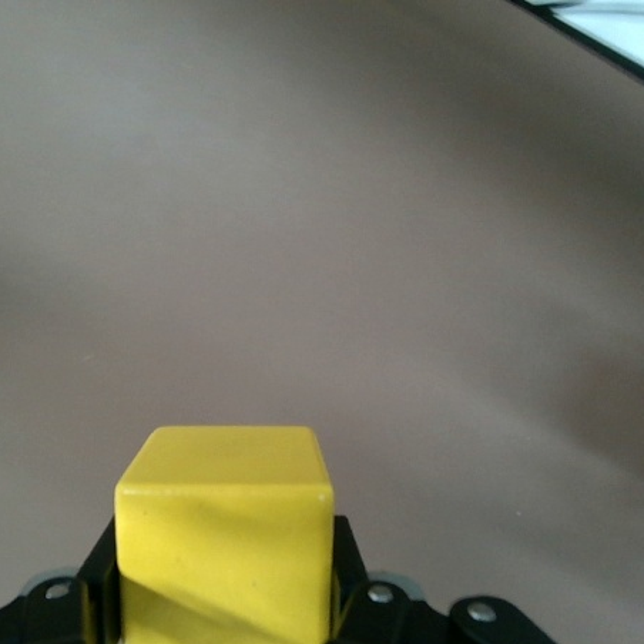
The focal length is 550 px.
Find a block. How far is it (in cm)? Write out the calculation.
Pixel: (225, 509)
Edges: (117, 554), (331, 554)
Span in pixels = 331 - 117 = 214 px
Real span ~ 4.9 cm
Distance = focal length * real span / span in pixels = 550 * 4.9 / 214 = 12.6 cm
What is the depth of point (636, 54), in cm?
42.1
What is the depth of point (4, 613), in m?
0.110
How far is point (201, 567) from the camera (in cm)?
12.5
